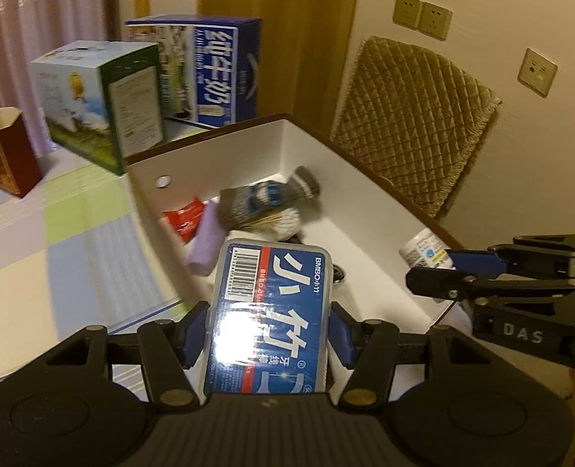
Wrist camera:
Could you estimate how far the white storage box at <319, 142> is from the camera, in millimeters? Answer: 408 mm
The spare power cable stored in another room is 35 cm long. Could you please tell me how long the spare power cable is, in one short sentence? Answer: The spare power cable is 35 cm long.
Along the viewing direction, how far away is the green-and-white carton at <105, 99>, in millimeters? Answer: 369 mm
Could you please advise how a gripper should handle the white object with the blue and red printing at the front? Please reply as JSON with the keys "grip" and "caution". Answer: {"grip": "Hold it evenly from both sides with gentle pressure", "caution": "Avoid squeezing hard, and lift it slowly so it does not knock the bin"}
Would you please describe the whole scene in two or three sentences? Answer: A pale, open-topped bin holding several small items, including red, purple and grey ones, sits in the middle of the view. Printed boxes stand on a light surface behind it to the left, and a tan quilted item rests against the wall to the right. Black gripper parts reach in from the bottom and right edges, with a white, blue and red printed object at the front.
Which is the closer of the two, the blue label at <269, 313> or the point at <46, 251>? Answer: the blue label
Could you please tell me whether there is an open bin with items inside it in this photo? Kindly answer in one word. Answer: Yes
Distance of the point at <11, 154> from the lens, in millimeters? Answer: 350 mm
